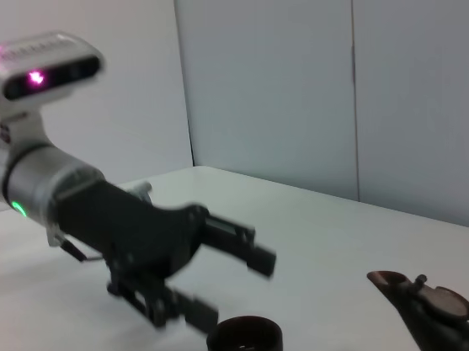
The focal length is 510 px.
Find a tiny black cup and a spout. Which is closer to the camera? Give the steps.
Tiny black cup: at (245, 345), depth ≈ 36.4 cm
Spout: at (447, 340), depth ≈ 24.5 cm
Compare the depths: 24.5 < 36.4
Answer: spout
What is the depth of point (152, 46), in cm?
90.2
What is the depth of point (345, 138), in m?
0.694
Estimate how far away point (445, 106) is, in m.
0.564
